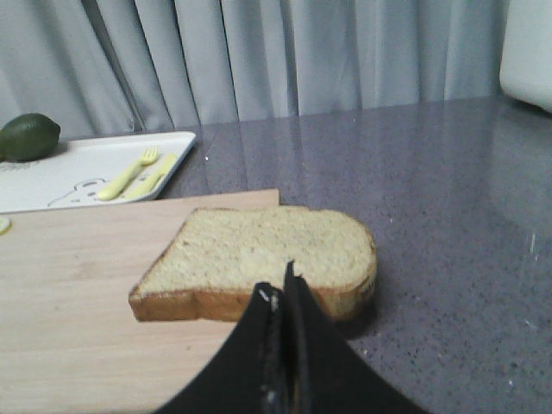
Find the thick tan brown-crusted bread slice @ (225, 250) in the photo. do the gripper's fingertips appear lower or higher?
lower

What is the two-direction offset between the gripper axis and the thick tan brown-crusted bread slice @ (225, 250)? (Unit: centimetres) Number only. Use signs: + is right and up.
-3.6, -6.1

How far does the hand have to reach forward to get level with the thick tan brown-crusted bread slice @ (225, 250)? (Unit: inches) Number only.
6.0

